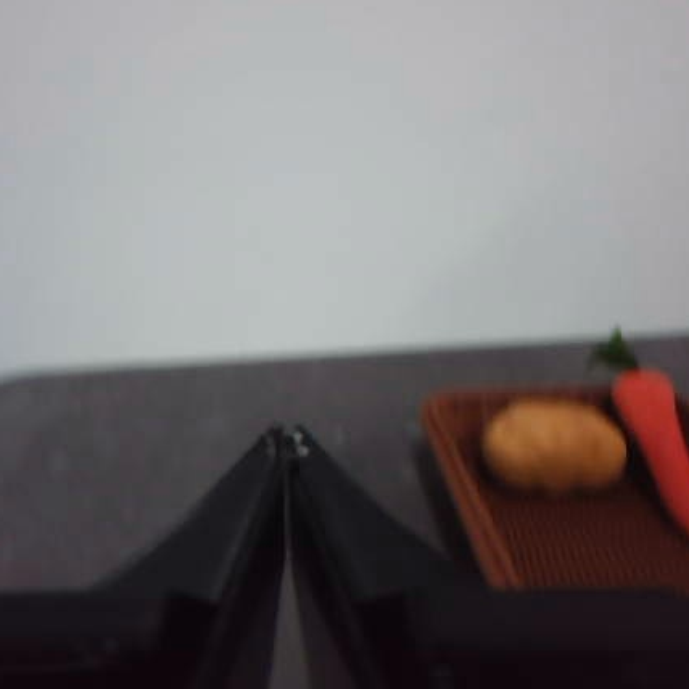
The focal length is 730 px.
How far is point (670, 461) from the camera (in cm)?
47.7
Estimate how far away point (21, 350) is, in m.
0.801
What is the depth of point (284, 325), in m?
0.812
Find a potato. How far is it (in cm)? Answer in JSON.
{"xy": [554, 446], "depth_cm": 48.8}
